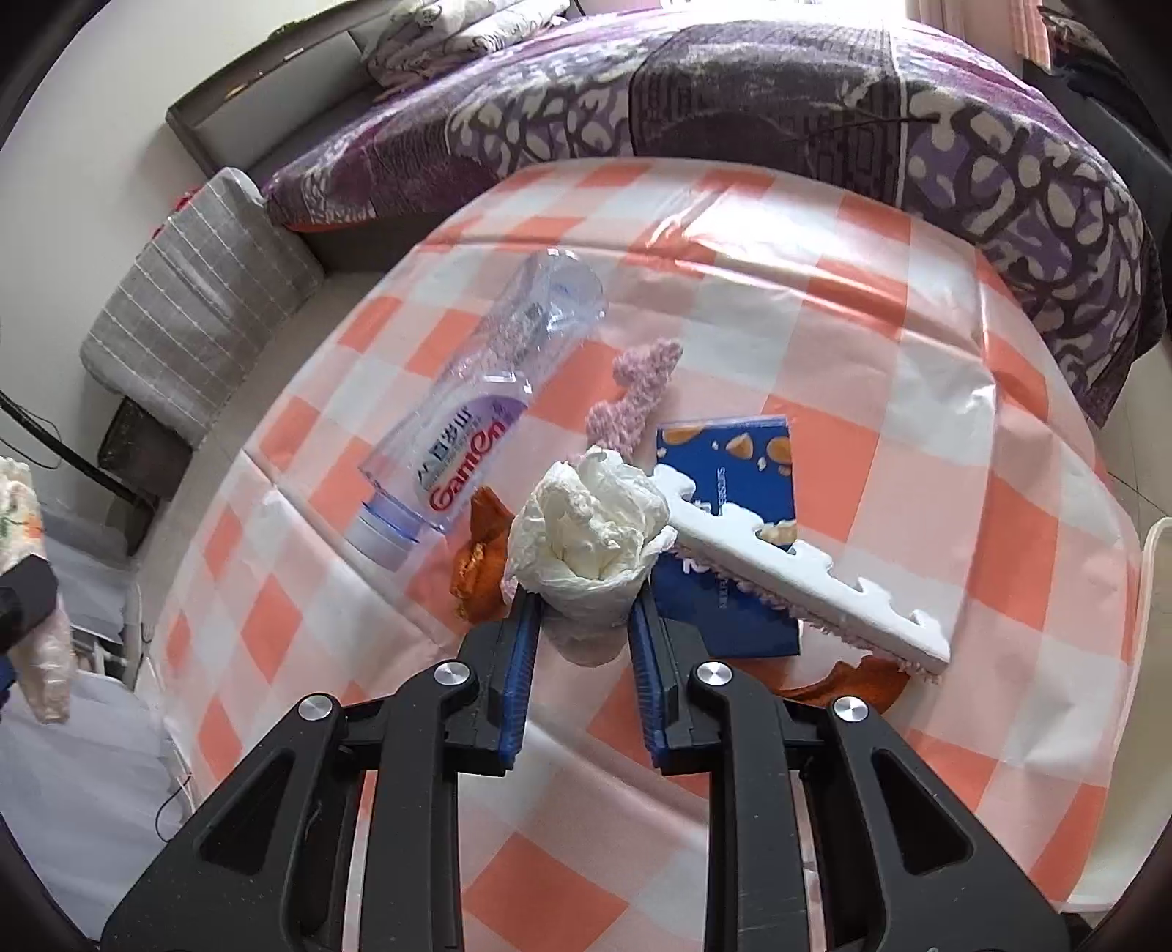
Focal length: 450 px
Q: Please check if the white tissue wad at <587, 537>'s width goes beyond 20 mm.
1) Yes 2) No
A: 1
